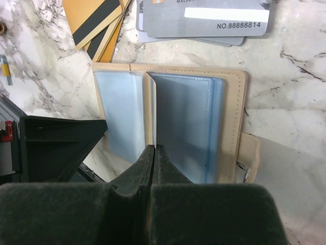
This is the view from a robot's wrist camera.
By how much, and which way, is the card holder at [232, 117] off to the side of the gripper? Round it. Right: 0.05 meters.
